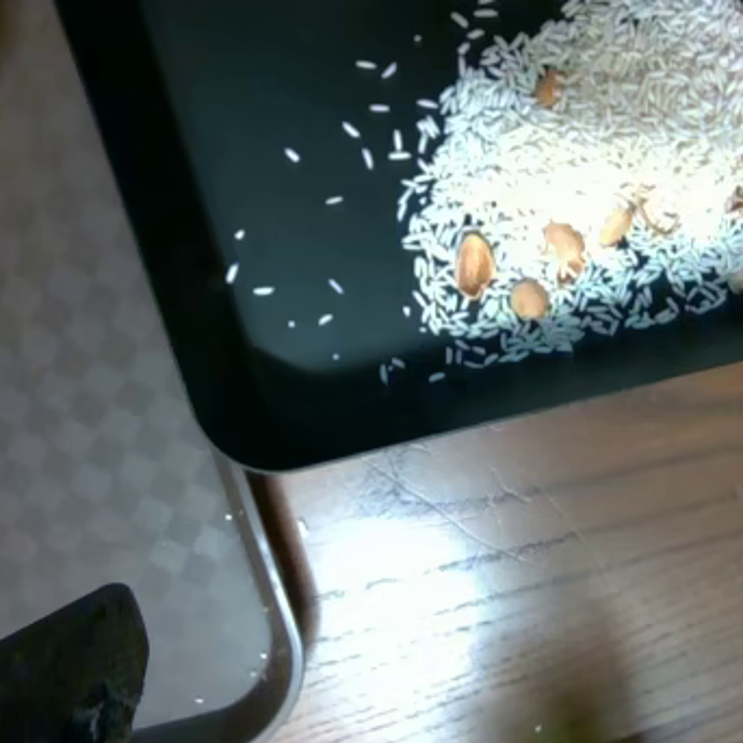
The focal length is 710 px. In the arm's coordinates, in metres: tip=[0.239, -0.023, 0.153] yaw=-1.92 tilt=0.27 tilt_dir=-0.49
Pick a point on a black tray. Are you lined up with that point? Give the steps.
Black tray: pixel (226, 83)
Going straight down, the gripper lands at: (462, 429)
Gap right in the picture: about -0.078 m
Gap up in the picture: about 0.110 m
Picture right, in the arm's axes = (cos(yaw), sin(yaw)) = (cos(-1.92), sin(-1.92)) = (-0.342, -0.940)
Picture up, in the arm's axes = (-sin(yaw), cos(yaw)) = (0.940, -0.342)
Move = gap right * picture right + gap up * picture up = -0.078 * (-0.342, -0.940) + 0.110 * (0.940, -0.342) = (0.130, 0.036) m
Goal = tip + move = (0.239, -0.023) + (0.130, 0.036) = (0.369, 0.013) m
Distance to move = sqrt(0.130^2 + 0.036^2) = 0.135 m
Lined up (within 0.02 m)? 0.135 >= 0.02, so no
